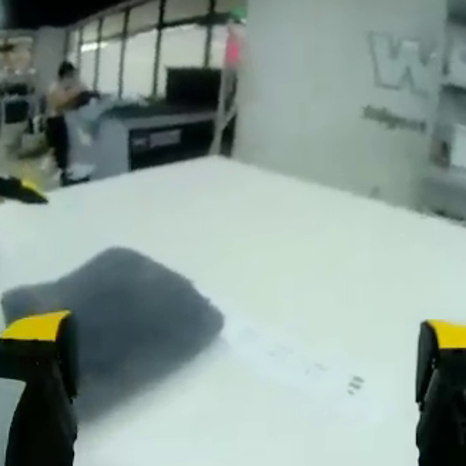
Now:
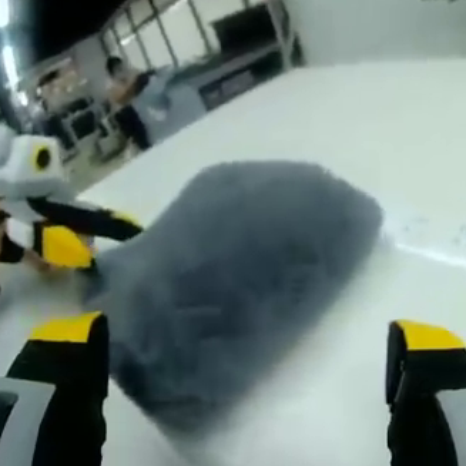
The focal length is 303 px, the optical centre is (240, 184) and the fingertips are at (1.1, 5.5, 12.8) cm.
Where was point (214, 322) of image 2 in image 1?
[95, 363]
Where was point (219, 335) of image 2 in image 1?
[93, 372]
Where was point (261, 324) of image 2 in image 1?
[116, 375]
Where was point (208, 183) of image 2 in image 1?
[112, 263]
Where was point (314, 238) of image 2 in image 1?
[169, 328]
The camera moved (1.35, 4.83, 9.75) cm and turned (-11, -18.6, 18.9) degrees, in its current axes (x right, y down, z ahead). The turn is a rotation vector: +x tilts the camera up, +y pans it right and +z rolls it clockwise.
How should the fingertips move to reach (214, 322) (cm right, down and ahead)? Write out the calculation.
Match in image 1: (95, 363)
Lens distortion: too large to triangulate
Estimated depth ≈ 13.8 cm
Right of the camera ≈ -1.3 cm
Down from the camera ≈ 6.8 cm
Offset = (right, down, depth) - fingertips = (-1.3, 6.8, 13.8) - (1.1, 5.5, 12.8) = (-2.4, 1.3, 1.0) cm
Between the fingers? maybe
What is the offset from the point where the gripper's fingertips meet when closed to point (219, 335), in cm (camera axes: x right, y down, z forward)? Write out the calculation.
Match in image 1: (93, 372)
Lens distortion: too large to triangulate
Estimated depth ≈ 13.5 cm
Right of the camera ≈ -1.0 cm
Down from the camera ≈ 7.4 cm
Offset = (right, down, depth) - fingertips = (-1.0, 7.4, 13.5) - (1.1, 5.5, 12.8) = (-2.1, 1.9, 0.7) cm
Between the fingers? no
